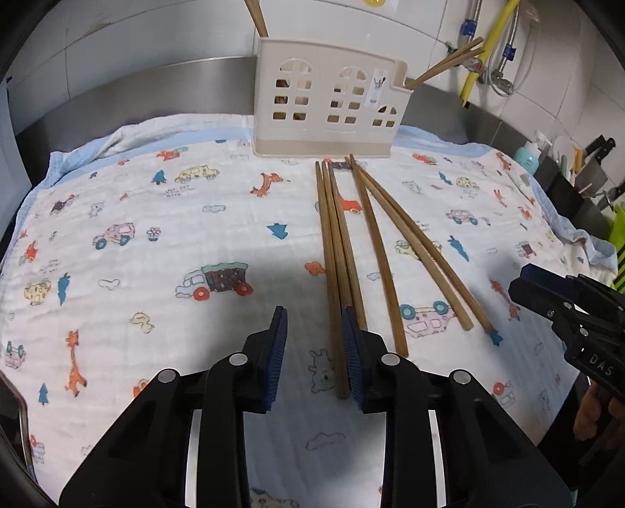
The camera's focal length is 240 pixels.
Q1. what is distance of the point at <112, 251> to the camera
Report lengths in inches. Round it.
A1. about 6 in

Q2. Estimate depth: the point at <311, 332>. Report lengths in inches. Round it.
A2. about 6 in

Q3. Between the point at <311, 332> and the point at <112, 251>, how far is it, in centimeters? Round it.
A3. about 18 cm

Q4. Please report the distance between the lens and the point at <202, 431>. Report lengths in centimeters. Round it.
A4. about 5 cm

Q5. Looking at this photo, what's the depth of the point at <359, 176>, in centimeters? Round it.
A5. about 26 cm

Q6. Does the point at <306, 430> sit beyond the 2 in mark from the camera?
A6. yep

